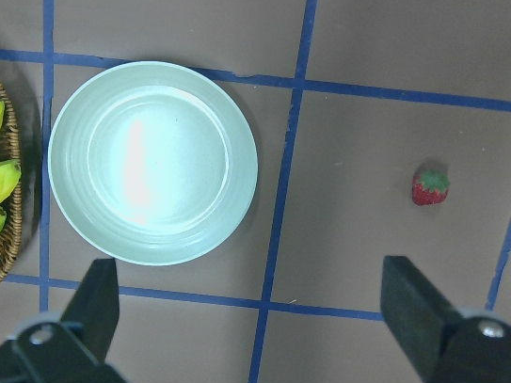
(1) Of the strawberry @ 430,184 and the plate @ 154,159, which object has the smaller physical size?
Solution: strawberry
(2) Horizontally speaking, does the plate @ 154,159 need to move left or right to be in the middle of the image?
Solution: right
(3) Could you work out how the plate @ 154,159 must move to reach the strawberry @ 430,184, in terms of the camera's left/right, up/down and forward/back? I need it in mm. No need to be exact. Positive means right and down and forward.
Solution: +260, +24, -20
